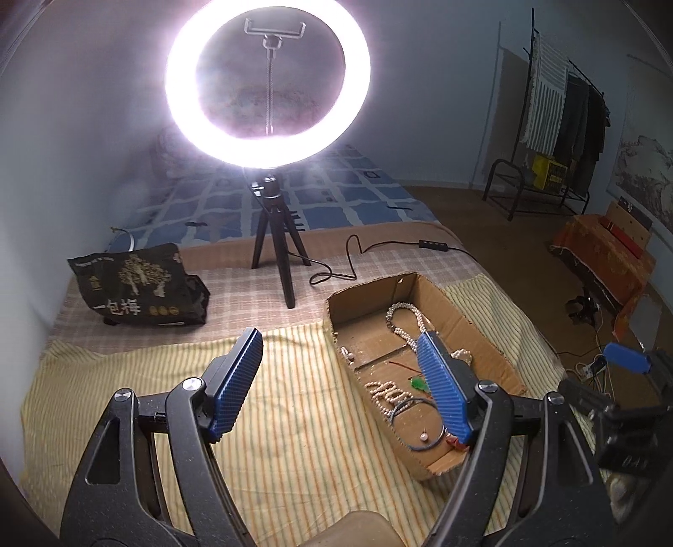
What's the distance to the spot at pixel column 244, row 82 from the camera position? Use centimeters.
24.6 centimeters
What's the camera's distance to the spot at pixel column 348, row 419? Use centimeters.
27.1 centimeters
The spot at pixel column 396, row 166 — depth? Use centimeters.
177.0 centimeters
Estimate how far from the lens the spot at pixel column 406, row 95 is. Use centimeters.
142.9 centimeters
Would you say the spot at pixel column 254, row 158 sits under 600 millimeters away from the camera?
yes
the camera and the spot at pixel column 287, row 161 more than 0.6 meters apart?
no
